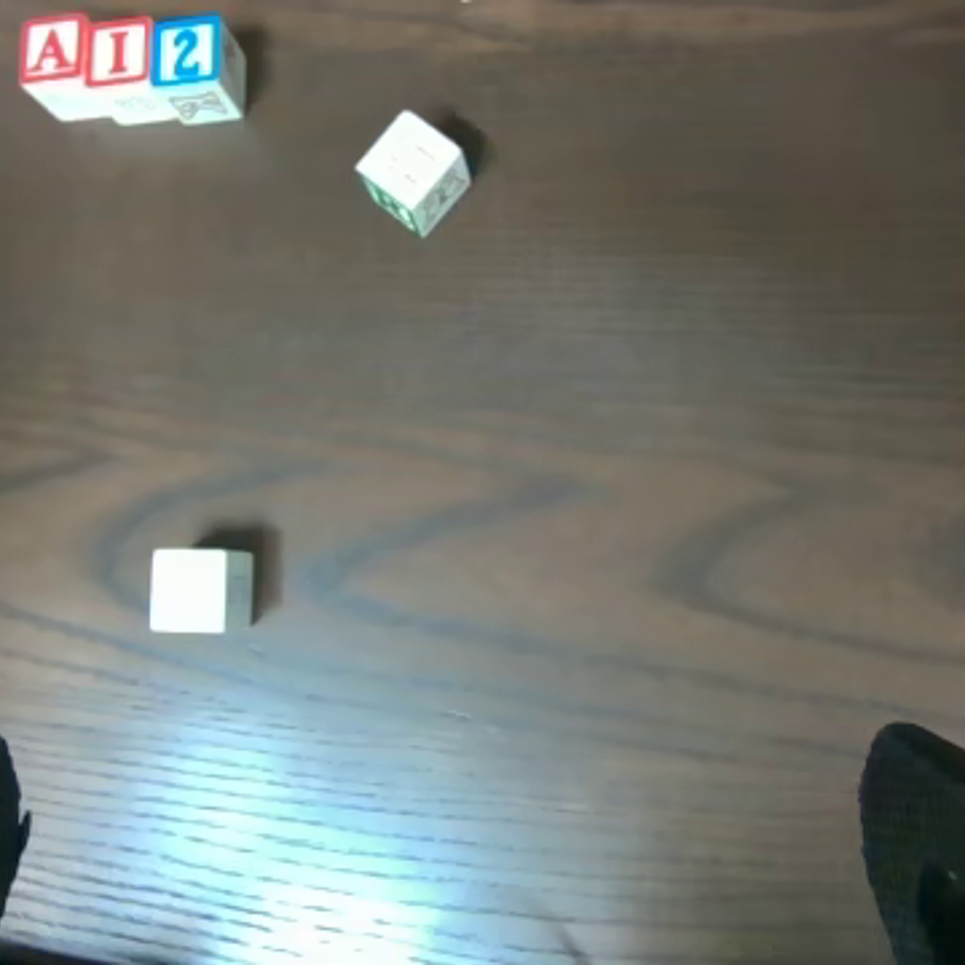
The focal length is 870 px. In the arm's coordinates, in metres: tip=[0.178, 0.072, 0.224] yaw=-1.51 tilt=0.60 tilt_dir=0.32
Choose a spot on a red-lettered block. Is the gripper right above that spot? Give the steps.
Red-lettered block: at (54, 38)
Going straight down, the gripper lands at: (538, 666)
Error right in the picture: about -0.195 m
Error up in the picture: about 0.255 m
Picture right, in the arm's axes = (cos(yaw), sin(yaw)) = (cos(-1.51), sin(-1.51)) = (0.061, -0.998)
Picture up, in the arm's axes = (-sin(yaw), cos(yaw)) = (0.998, 0.061)
Move = error right * picture right + error up * picture up = -0.195 * (0.061, -0.998) + 0.255 * (0.998, 0.061) = (0.243, 0.210) m
Goal = tip + move = (0.178, 0.072) + (0.243, 0.210) = (0.421, 0.282) m
Length of the move = sqrt(0.243^2 + 0.210^2) = 0.321 m
Lined up (within 0.02 m)? 0.321 >= 0.02, so no
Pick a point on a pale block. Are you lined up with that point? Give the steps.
Pale block: at (199, 577)
Going straight down, the gripper lands at: (538, 666)
Error right in the picture: about -0.121 m
Error up in the picture: about 0.031 m
Picture right, in the arm's axes = (cos(yaw), sin(yaw)) = (cos(-1.51), sin(-1.51)) = (0.061, -0.998)
Picture up, in the arm's axes = (-sin(yaw), cos(yaw)) = (0.998, 0.061)
Move = error right * picture right + error up * picture up = -0.121 * (0.061, -0.998) + 0.031 * (0.998, 0.061) = (0.024, 0.123) m
Goal = tip + move = (0.178, 0.072) + (0.024, 0.123) = (0.202, 0.195) m
Length of the move = sqrt(0.024^2 + 0.123^2) = 0.125 m
Lined up (within 0.02 m)? 0.125 >= 0.02, so no
